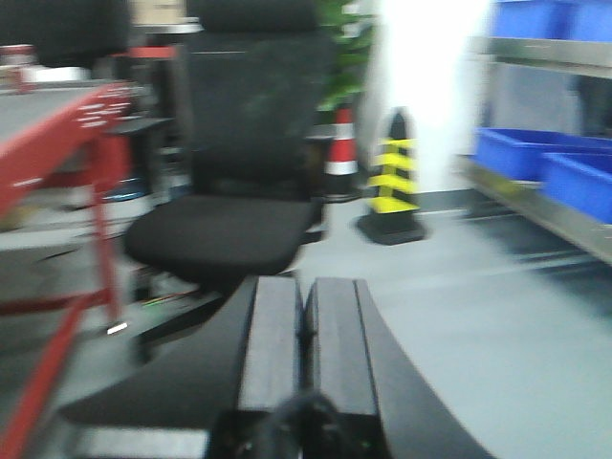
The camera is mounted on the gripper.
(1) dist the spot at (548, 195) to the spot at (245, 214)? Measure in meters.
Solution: The distance is about 1.167 m.
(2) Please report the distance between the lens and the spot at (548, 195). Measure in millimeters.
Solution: 1771 mm, roughly.
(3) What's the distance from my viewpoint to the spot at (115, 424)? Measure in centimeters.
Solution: Looks like 6.6 cm.
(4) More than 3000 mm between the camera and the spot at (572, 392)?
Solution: no
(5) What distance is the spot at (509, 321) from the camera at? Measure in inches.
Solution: Its depth is about 62.5 in.
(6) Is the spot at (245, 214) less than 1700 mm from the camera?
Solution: yes
